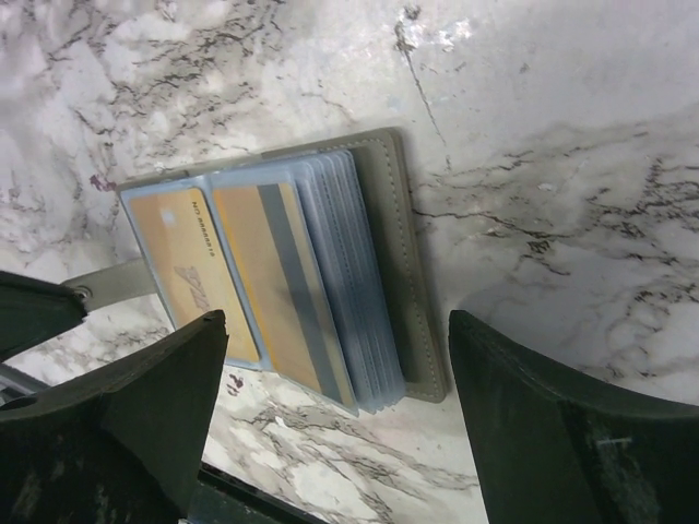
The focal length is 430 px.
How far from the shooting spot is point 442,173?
133 millimetres

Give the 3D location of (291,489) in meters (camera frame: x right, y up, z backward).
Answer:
(-0.039, -0.140, -0.264)

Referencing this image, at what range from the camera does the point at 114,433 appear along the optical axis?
0.079 meters

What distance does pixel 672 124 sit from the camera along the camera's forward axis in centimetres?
9.9

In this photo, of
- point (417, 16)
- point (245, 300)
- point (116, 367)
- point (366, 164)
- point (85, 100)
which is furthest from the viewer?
point (85, 100)

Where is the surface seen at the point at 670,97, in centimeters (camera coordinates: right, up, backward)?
(7.3, 3.9, -9.8)

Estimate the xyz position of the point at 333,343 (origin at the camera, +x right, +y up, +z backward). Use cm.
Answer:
(-0.7, -2.7, -14.9)

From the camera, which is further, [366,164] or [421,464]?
[421,464]

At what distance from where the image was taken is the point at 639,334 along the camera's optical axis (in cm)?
12.2

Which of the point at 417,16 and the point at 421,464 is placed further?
the point at 421,464

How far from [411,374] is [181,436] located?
0.092 m

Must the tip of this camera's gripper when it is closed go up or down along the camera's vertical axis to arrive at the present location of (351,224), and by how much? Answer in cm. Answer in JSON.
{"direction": "up", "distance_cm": 3.3}

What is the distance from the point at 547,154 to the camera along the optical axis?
0.379ft

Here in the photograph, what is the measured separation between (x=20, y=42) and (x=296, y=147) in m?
0.179

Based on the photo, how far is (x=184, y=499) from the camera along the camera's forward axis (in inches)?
4.39

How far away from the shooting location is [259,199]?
143 mm

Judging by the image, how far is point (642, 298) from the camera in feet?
0.386

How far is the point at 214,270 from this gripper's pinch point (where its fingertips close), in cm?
6.8

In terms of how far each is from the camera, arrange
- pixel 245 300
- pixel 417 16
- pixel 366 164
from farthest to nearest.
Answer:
pixel 245 300 → pixel 366 164 → pixel 417 16

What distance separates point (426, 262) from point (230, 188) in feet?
0.243

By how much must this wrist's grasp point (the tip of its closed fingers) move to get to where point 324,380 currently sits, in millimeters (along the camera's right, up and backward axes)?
(-5, -24, -14)

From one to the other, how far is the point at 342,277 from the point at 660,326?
9.3cm

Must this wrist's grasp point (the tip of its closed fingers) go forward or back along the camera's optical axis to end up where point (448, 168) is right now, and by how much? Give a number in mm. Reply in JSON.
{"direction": "back", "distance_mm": 18}

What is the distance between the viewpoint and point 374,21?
4.91 inches

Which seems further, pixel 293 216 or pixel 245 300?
pixel 245 300

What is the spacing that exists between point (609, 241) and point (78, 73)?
9.41 inches

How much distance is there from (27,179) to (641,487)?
0.346m
